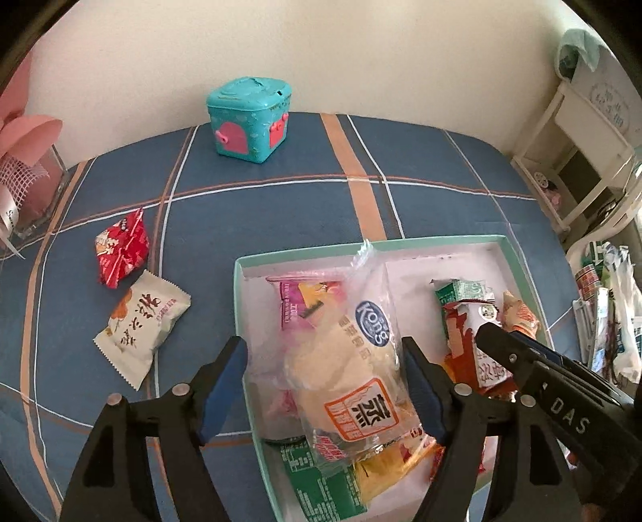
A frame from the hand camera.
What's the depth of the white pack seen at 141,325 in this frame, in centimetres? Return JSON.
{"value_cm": 15}
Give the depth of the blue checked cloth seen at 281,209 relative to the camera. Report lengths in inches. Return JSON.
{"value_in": 9}
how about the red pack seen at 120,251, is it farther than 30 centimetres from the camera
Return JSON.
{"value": false}
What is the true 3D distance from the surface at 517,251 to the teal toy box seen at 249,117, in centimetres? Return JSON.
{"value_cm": 37}
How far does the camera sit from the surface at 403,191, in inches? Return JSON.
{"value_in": 10}
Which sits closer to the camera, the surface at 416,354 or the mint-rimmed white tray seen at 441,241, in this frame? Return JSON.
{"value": "surface at 416,354"}
